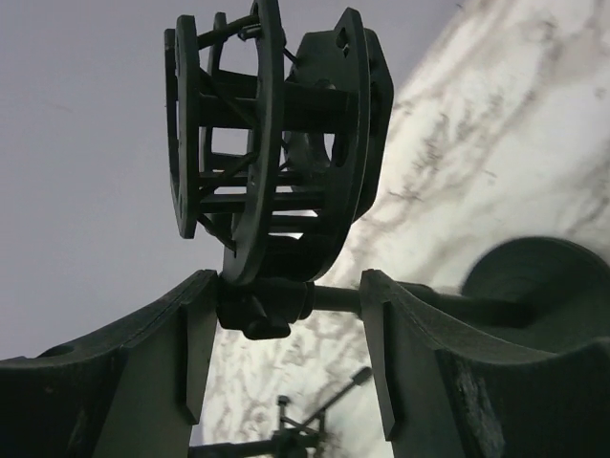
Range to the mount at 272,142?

86 mm

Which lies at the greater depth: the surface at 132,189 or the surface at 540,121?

the surface at 132,189

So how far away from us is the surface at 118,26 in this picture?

327 mm

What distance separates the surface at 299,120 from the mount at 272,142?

13 mm

